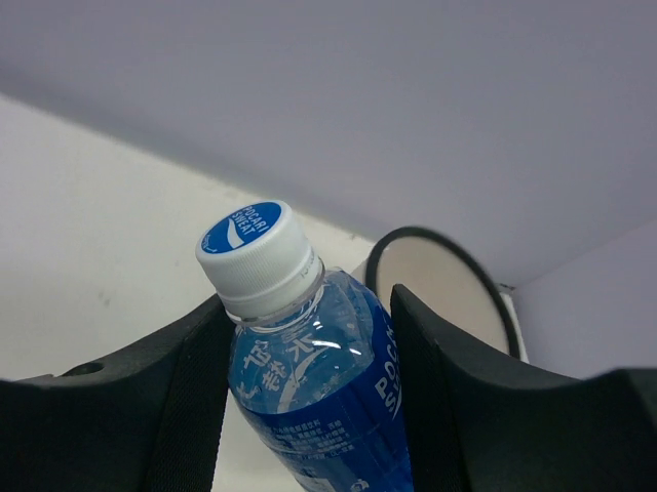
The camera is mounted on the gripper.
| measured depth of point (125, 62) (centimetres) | 50.0 |
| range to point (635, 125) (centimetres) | 58.9 |
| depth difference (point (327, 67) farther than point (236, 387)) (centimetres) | 38.8 |
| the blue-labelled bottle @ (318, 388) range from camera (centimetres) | 10.9 |
